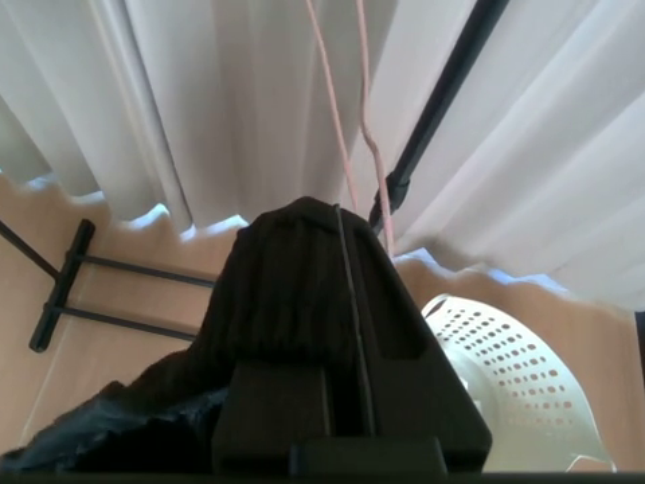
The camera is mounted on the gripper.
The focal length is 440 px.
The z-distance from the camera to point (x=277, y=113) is 88.2 cm.
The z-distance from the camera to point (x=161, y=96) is 82.9 cm.
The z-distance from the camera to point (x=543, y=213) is 102.1 cm.
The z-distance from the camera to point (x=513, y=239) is 116.2 cm.
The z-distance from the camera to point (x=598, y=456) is 90.9 cm.
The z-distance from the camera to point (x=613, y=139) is 77.2 cm.
